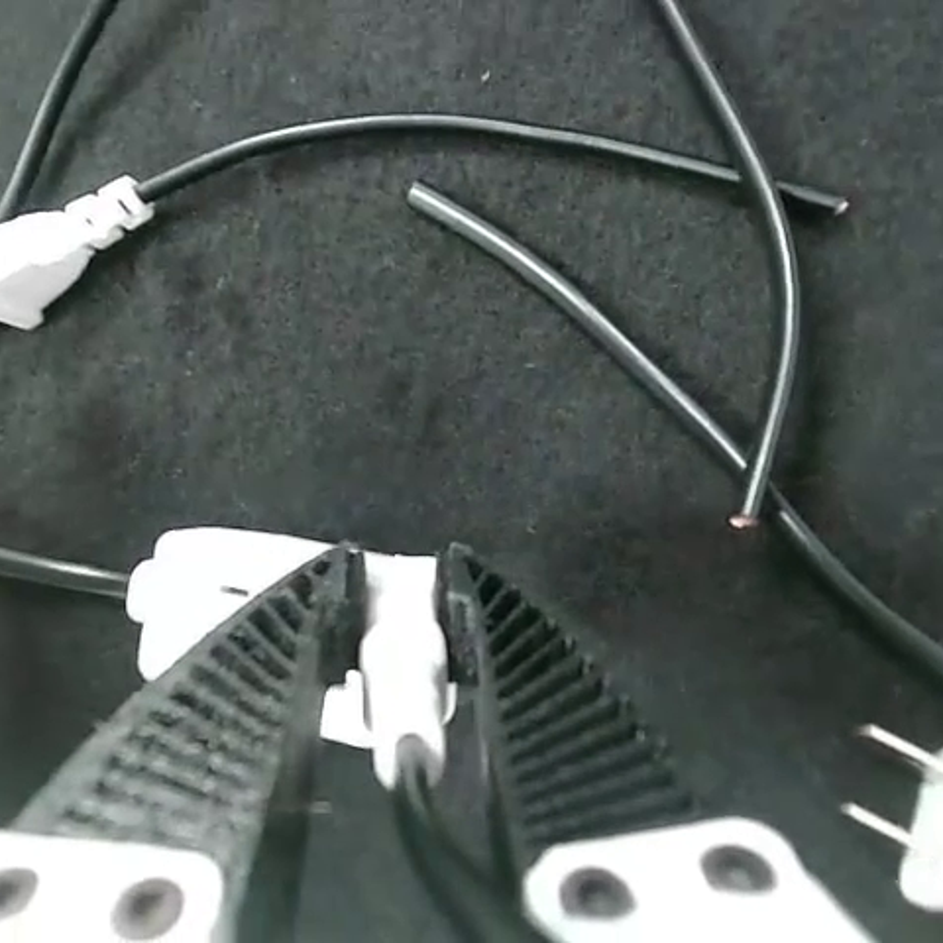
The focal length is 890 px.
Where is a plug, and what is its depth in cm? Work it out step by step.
Position in the image: (0, 274)
Opposite edges: (8, 220), (42, 322)
Size in the image = sqrt((42 - 8)^2 + (322 - 220)^2) = 108 px
True size: about 2.1 cm
Depth = focal length * true size / size in the image = 890 * 2.1 / 108 = 17.3 cm
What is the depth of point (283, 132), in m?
0.168
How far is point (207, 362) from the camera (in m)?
0.174
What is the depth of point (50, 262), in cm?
17.0
